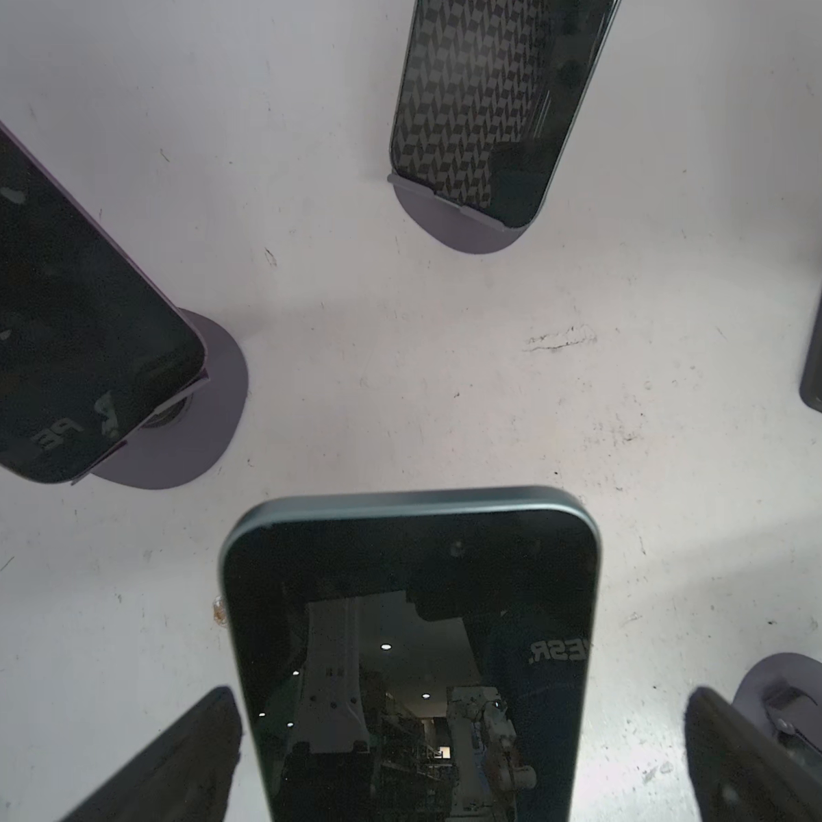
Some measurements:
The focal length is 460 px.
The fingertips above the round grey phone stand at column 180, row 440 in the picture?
No
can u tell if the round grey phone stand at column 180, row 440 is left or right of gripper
Left
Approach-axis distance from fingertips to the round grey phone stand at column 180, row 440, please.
136 mm
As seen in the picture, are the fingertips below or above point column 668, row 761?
Above
